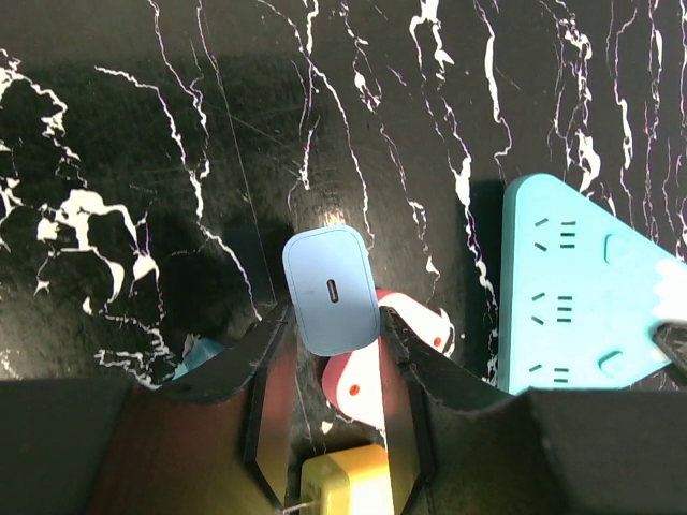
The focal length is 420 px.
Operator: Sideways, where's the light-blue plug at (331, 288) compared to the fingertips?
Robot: left by 0.3 cm
